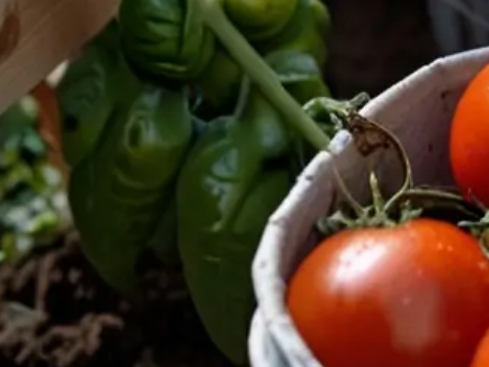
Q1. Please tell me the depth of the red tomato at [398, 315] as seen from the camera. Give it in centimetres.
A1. 91.4 cm

